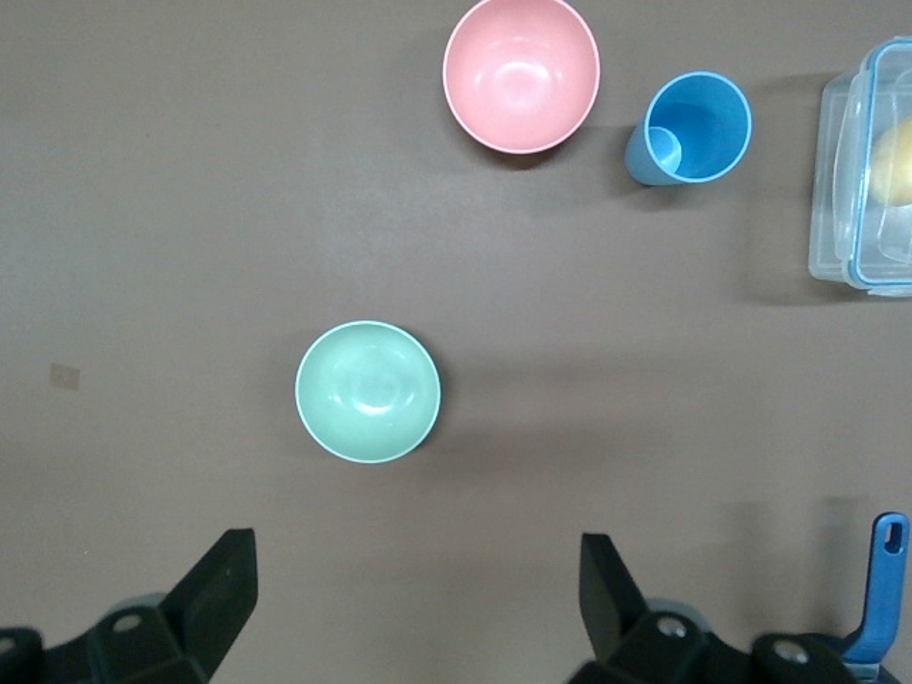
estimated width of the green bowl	5 inches
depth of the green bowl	22 inches
